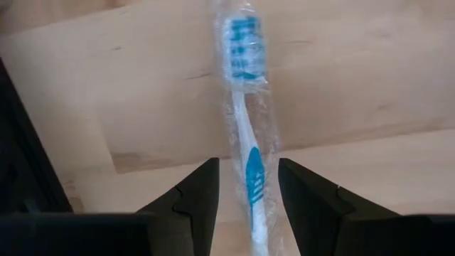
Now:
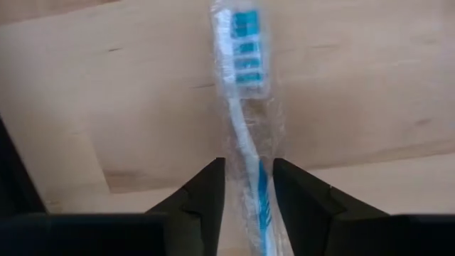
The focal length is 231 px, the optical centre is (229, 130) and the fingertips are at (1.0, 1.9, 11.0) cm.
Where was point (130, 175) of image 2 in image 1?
[135, 156]
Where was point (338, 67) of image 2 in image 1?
[311, 59]
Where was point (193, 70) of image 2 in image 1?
[190, 64]
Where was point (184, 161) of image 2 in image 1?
[184, 144]
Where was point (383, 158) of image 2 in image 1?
[353, 139]
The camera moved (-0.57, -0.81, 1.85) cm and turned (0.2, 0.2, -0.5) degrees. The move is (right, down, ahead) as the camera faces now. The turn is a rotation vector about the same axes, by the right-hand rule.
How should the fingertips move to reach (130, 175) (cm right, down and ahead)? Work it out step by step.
In image 1: (135, 156)
Lens distortion: small
Without the rotation = (135, 156) rotated by (-0.2, -0.2, 0.5) degrees = (134, 156)
Disparity in y = 156 - 175 = -19 px
Pixels from centre = 156 - 130 = 26 px
Depth = (focal length * move down - pixels from centre * move ahead) / disparity = (231 * (-0.81) - 26 * 1.85) / (-19) = (-187.11 - 48.1) / (-19) = -235.21 / (-19) = 12.4 cm
Right of the camera = (x - centre x) * depth / focal length = (130 - 229) * 12.4 / 231 = -5.3 cm
Down from the camera = (y - centre y) * depth / focal length = (175 - 130) * 12.4 / 231 = 2.4 cm
From the fingertips = (right, down, depth) - fingertips = (-5.3, 2.4, 12.4) - (1.0, 1.9, 11.0) = (-6.3, 0.5, 1.4) cm
Between the fingers? no
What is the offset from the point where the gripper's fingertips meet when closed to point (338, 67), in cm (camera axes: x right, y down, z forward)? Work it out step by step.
In image 1: (311, 59)
Lens distortion: small
Without the rotation = (311, 59) rotated by (-0.2, -0.2, 0.5) degrees = (311, 61)
Disparity in x = 311 - 338 = -27 px
Pixels from centre = 311 - 229 = 82 px
Depth = (focal length * move right - pixels from centre * move ahead) / disparity = (231 * (-0.57) - 82 * 1.85) / (-27) = (-131.67 - 151.7) / (-27) = -283.37 / (-27) = 10.5 cm
Right of the camera = (x - centre x) * depth / focal length = (338 - 229) * 10.5 / 231 = 5.0 cm
Down from the camera = (y - centre y) * depth / focal length = (67 - 130) * 10.5 / 231 = -2.9 cm
From the fingertips = (right, down, depth) - fingertips = (5.0, -2.9, 10.5) - (1.0, 1.9, 11.0) = (4.0, -4.8, -0.5) cm
Between the fingers? no
